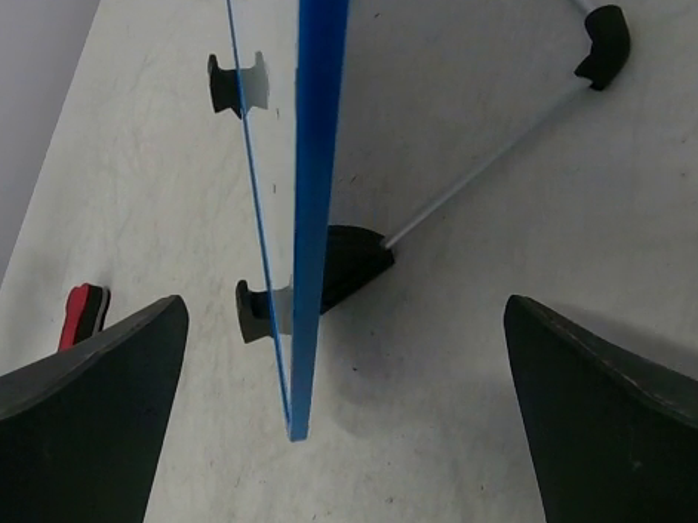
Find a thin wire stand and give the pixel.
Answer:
[525, 128]

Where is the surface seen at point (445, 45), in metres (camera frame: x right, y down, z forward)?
(0.039, -0.087, 0.231)

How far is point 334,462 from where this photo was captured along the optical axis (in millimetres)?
221

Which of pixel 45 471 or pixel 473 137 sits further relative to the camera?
pixel 473 137

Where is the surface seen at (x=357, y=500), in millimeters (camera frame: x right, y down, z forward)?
(3, 85, 208)

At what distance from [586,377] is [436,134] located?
140 mm

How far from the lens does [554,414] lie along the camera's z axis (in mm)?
115

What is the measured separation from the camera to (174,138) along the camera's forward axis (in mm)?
421

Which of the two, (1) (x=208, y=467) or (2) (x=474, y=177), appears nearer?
(2) (x=474, y=177)

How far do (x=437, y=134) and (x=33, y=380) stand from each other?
0.17 meters

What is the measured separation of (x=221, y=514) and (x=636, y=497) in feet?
0.73

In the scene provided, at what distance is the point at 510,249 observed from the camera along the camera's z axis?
18.5 cm

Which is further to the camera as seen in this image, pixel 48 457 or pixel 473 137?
pixel 473 137

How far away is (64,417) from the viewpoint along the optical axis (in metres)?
0.09

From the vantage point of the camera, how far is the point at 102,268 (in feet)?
1.51

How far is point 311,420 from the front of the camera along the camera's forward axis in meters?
0.24

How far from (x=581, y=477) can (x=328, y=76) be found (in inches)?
3.20

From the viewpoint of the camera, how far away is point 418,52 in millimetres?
241
